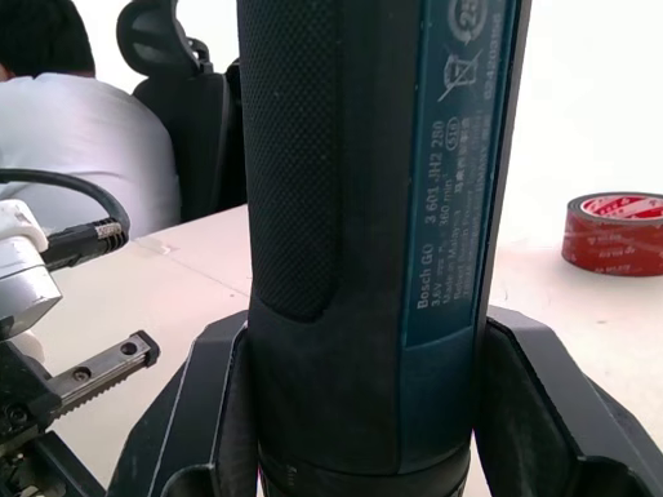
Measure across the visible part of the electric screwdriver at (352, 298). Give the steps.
True size ≈ 3.4 cm
Edges: (252, 298), (485, 298)
Size in pixels = 485 - 252 = 233 px
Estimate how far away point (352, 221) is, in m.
0.06
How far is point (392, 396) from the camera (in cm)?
7.0
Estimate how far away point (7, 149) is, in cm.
82.8
